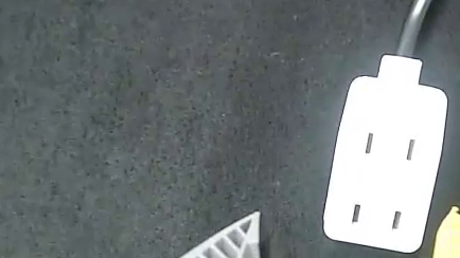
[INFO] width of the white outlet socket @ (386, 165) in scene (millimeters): 29
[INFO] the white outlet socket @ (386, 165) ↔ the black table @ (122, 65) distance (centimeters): 8.8
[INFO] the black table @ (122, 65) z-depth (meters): 0.154
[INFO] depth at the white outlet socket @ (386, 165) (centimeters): 13.6
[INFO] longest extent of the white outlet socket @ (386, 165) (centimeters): 5.6
